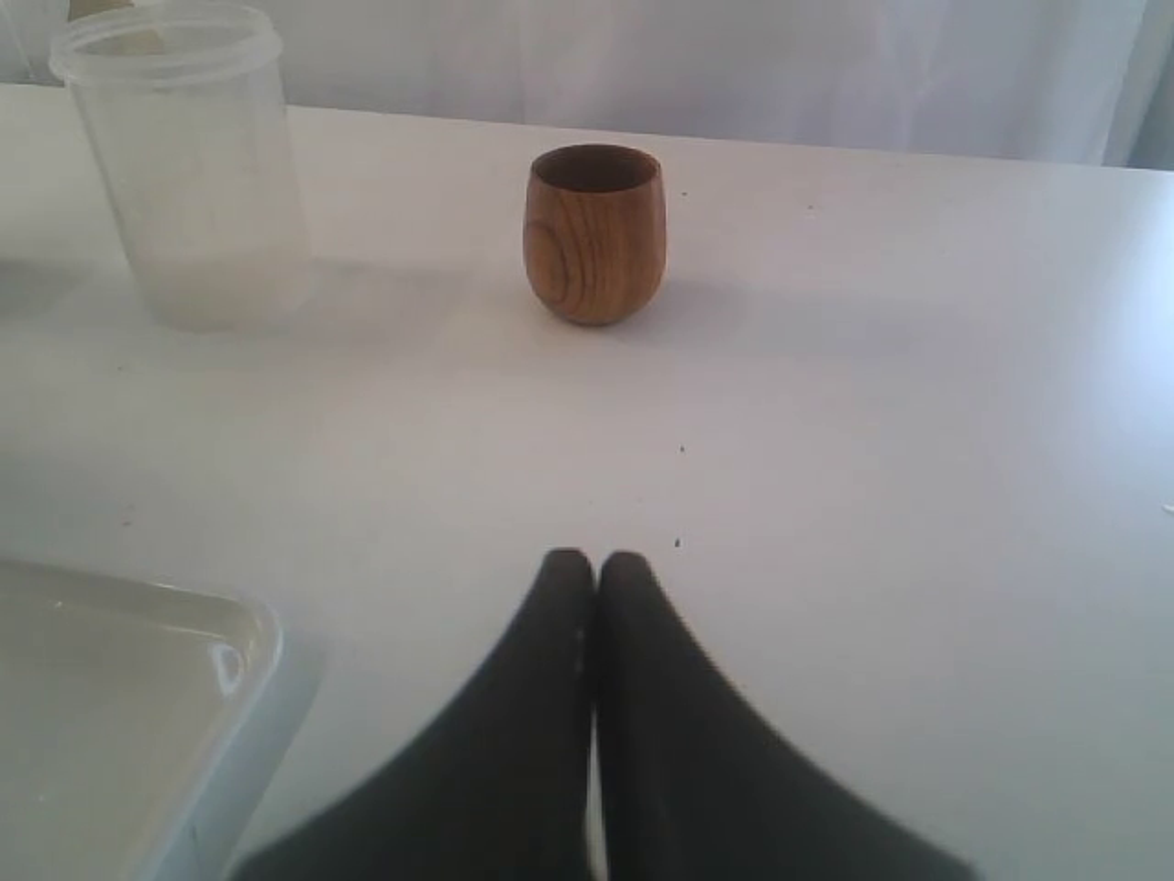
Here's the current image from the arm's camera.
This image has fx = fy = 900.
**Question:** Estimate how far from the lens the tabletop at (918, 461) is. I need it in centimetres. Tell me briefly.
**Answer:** Roughly 41.4 centimeters.

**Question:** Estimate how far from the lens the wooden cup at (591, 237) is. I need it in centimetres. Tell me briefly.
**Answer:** Roughly 47.8 centimeters.

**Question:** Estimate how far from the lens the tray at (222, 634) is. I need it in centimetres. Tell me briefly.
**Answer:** Roughly 33.1 centimeters.

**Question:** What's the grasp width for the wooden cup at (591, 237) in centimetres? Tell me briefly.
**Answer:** Something like 7.8 centimeters.

